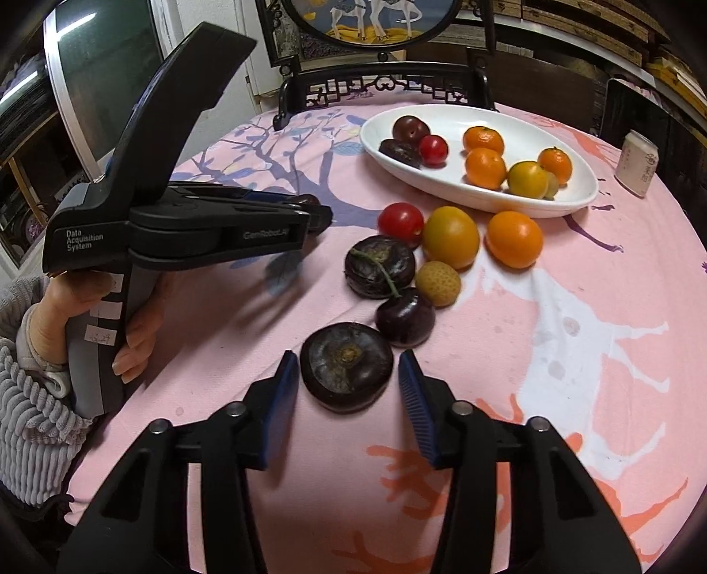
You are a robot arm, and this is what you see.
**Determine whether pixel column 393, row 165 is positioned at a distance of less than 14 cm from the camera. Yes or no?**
No

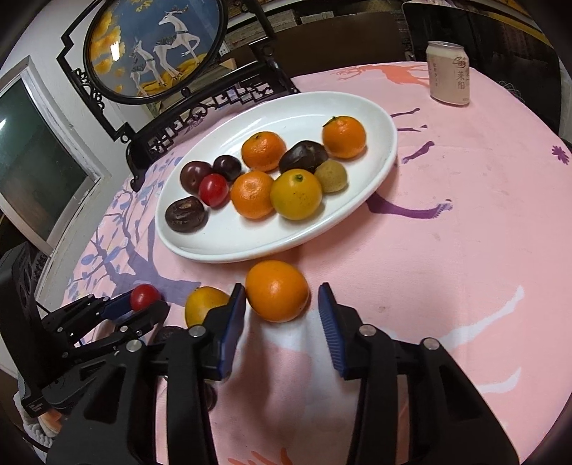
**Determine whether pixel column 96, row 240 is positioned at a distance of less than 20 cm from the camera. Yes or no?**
No

